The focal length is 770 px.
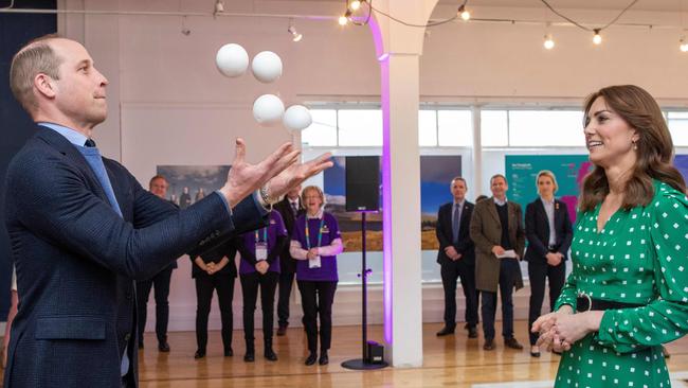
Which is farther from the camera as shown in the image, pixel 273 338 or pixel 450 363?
pixel 273 338

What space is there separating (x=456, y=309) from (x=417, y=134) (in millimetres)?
3864

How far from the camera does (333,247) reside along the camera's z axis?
305 inches

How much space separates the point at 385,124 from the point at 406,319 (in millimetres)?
1846

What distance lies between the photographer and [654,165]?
2430mm

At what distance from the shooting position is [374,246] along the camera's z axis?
1066 centimetres

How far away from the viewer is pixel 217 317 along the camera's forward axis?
32.9 ft

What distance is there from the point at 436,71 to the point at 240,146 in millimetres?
8786

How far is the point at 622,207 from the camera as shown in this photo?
2408mm

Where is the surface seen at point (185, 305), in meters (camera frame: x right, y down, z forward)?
(-2.05, 1.45, 9.97)

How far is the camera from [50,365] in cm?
179

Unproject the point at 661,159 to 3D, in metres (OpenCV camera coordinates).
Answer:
(1.01, -0.11, 2.45)

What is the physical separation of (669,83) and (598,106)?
942 cm

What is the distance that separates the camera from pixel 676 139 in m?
11.4

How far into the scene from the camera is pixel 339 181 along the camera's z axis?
34.8 feet

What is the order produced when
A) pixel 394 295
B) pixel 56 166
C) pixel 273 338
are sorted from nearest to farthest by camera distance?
1. pixel 56 166
2. pixel 394 295
3. pixel 273 338

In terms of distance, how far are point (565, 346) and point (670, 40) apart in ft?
32.7

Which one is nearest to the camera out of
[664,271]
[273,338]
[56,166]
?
[56,166]

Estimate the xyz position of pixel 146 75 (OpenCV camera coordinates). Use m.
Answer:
(-2.54, -1.52, 9.89)

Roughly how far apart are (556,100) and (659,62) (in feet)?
5.41

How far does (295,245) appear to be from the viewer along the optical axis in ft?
25.8

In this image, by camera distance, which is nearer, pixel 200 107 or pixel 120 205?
pixel 120 205

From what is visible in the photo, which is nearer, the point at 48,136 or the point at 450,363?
the point at 48,136
